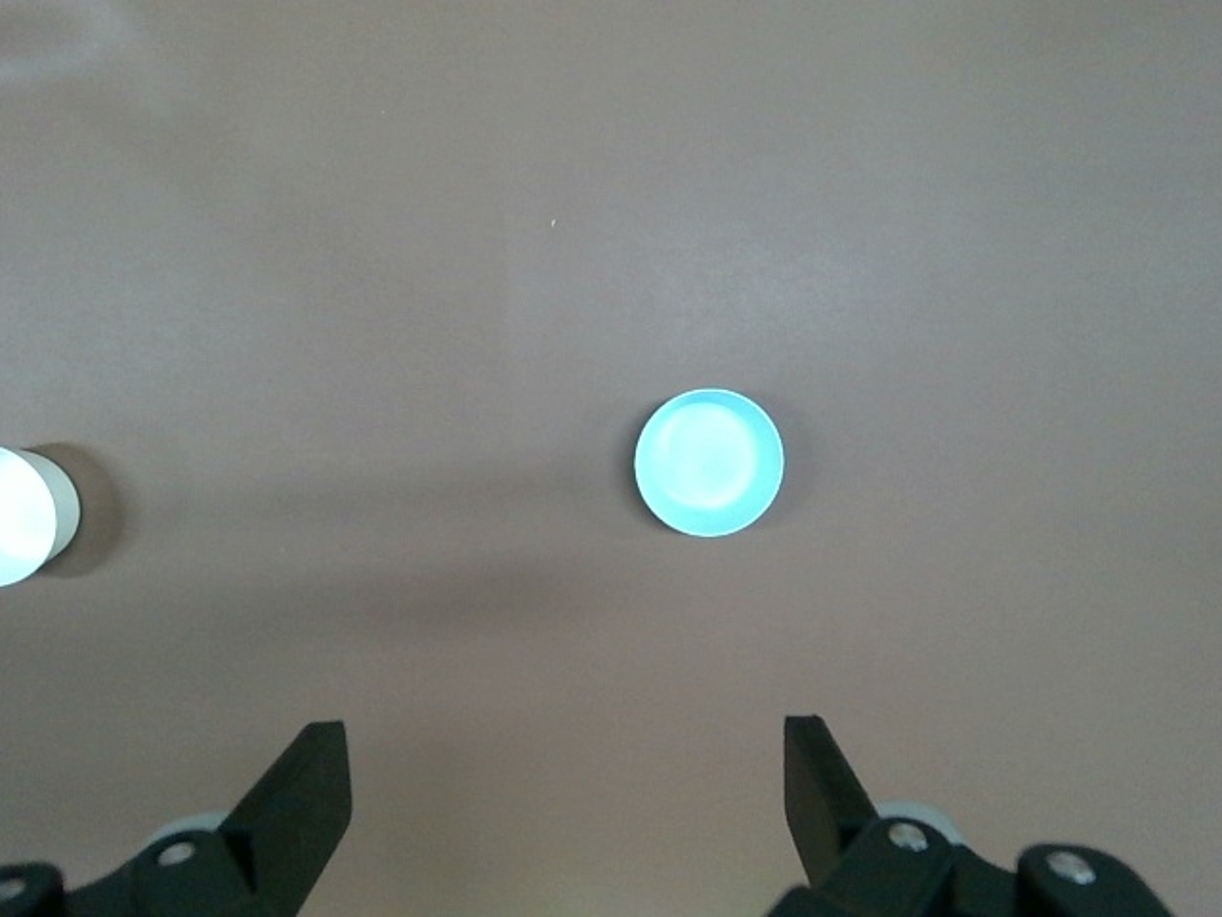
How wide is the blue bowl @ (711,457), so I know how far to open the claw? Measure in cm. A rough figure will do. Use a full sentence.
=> Side to side, the width of the blue bowl @ (711,457) is about 12 cm.
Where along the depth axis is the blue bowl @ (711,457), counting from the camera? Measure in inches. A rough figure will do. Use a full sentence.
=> In camera coordinates, the blue bowl @ (711,457) has a depth of 25 in.
